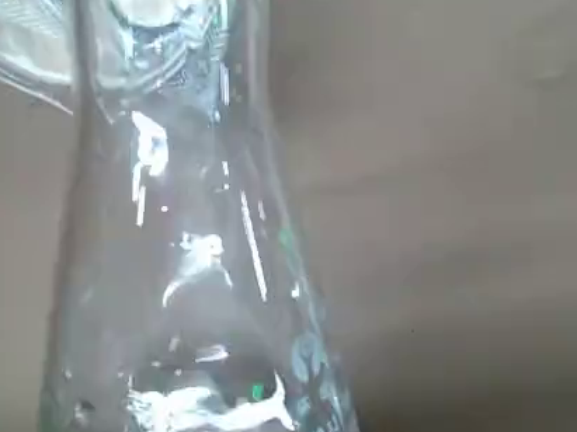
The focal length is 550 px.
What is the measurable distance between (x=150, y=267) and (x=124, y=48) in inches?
5.62

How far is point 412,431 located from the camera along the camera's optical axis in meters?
0.547

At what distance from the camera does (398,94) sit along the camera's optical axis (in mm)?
417

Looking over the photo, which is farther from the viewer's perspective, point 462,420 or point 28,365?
point 462,420

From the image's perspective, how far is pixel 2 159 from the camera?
0.395 m

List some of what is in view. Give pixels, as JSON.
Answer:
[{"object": "conical flask", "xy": [193, 347]}]

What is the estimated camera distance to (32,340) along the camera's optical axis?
1.493 feet

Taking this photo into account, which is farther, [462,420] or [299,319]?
[462,420]

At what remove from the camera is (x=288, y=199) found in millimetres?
432

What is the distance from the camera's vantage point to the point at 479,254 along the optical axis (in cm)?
47.7

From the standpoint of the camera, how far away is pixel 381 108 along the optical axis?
419mm

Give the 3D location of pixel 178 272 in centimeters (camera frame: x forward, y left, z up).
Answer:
(37.2, 7.6, -4.0)

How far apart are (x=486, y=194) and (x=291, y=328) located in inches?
7.56

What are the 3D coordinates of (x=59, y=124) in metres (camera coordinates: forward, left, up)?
(0.391, 0.167, 0.067)

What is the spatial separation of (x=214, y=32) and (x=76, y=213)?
16.3 cm

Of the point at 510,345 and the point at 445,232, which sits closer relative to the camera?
the point at 445,232

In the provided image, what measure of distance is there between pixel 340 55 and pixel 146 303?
0.729 feet

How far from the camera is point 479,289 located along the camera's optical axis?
0.491 m
